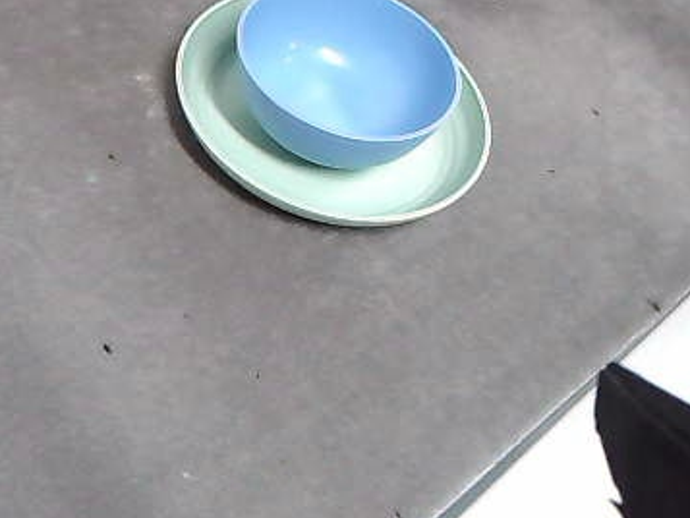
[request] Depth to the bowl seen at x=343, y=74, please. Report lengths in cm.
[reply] About 56 cm
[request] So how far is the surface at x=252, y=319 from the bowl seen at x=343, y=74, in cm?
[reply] About 19 cm
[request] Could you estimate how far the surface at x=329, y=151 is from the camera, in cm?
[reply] About 49 cm
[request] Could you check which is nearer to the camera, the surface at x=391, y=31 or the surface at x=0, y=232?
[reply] The surface at x=0, y=232
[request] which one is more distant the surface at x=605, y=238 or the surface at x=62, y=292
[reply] The surface at x=605, y=238
